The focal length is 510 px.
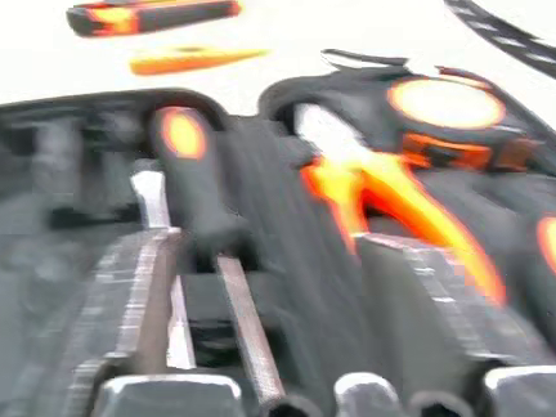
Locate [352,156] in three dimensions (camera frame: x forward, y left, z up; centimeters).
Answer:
(23.0, -3.2, 2.3)

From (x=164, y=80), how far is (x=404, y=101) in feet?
0.47

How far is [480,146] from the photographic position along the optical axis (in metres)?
0.24

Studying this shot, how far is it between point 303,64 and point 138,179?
0.576ft

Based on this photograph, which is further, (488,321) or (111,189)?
(111,189)

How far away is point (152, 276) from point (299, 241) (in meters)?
0.11

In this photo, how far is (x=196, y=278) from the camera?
0.561 ft

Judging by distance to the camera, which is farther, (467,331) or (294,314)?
(294,314)

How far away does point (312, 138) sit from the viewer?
9.44 inches

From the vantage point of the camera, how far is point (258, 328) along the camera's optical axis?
162 mm

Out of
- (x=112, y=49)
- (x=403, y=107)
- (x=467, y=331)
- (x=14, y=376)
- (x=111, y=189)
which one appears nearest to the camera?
(x=467, y=331)

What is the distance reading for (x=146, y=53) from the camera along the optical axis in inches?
13.16

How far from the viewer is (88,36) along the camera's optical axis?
1.115ft

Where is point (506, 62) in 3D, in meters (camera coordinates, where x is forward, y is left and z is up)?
(0.380, -0.161, 0.103)

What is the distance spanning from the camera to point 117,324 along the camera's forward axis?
6.7 cm

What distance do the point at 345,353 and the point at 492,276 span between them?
2.65 inches

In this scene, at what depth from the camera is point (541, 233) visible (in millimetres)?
202

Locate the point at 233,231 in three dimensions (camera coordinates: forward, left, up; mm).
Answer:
(184, 16, -8)

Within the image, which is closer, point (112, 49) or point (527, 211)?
point (527, 211)

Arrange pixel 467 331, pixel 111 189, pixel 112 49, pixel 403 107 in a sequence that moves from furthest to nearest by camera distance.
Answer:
pixel 112 49, pixel 403 107, pixel 111 189, pixel 467 331

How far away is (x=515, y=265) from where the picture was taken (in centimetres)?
19.2

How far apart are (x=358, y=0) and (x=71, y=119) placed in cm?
30.0

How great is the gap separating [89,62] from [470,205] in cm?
24.1
